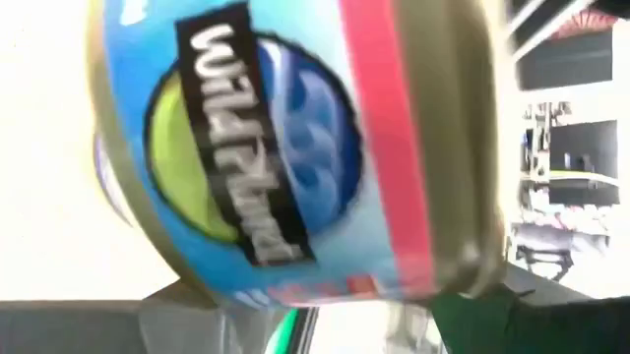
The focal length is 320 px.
Distance of the tin at <285, 147> from the lens?
5.5 centimetres
distance camera the spot at <99, 290>
23.4 centimetres
From the spot at <72, 251>, how far is the tin at <285, 147>?
23.9 centimetres
The spot at <99, 290> to the spot at <205, 126>, how far?
24.5 centimetres
Of the two, the spot at <557, 212> and the spot at <279, 243>, which is closest to the camera?
the spot at <279, 243>
Can you estimate how far the spot at <557, 212> is from the spot at <279, 243>?
337.9 centimetres
